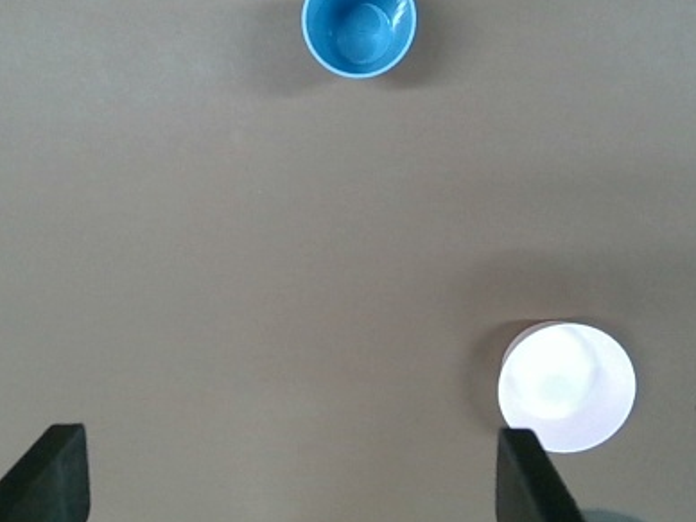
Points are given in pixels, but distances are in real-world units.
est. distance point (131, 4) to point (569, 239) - 0.44 meters.
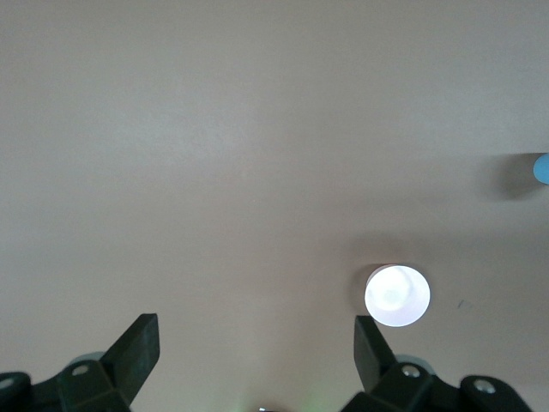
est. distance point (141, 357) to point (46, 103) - 0.68 meters.
